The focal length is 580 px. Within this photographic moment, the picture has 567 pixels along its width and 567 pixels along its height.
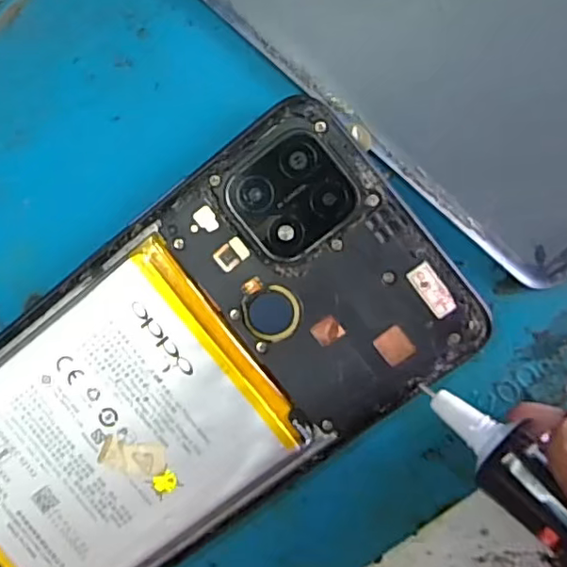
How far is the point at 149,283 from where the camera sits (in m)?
0.138

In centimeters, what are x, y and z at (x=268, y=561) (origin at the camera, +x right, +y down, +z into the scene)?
(-0.5, 7.2, 16.0)

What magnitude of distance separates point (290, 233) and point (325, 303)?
0.019 m

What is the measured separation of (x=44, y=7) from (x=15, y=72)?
18 millimetres

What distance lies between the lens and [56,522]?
0.149 metres

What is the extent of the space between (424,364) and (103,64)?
0.105 metres

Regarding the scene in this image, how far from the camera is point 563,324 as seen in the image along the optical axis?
0.147 metres

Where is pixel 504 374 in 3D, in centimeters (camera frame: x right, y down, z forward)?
(5.3, 2.1, 15.0)

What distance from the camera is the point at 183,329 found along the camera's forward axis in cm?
14.0

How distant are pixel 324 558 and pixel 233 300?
0.074 m

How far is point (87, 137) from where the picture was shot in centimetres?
13.8

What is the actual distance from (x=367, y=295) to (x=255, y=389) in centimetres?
3.5

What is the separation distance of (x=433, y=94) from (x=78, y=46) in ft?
0.282

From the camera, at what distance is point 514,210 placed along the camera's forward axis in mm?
141

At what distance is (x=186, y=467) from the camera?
0.147 meters

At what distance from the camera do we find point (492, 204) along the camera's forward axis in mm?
141

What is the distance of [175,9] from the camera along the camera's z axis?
0.131 metres

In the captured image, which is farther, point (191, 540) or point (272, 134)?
point (191, 540)

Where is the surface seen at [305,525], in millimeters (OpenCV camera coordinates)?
(5, 62, 158)
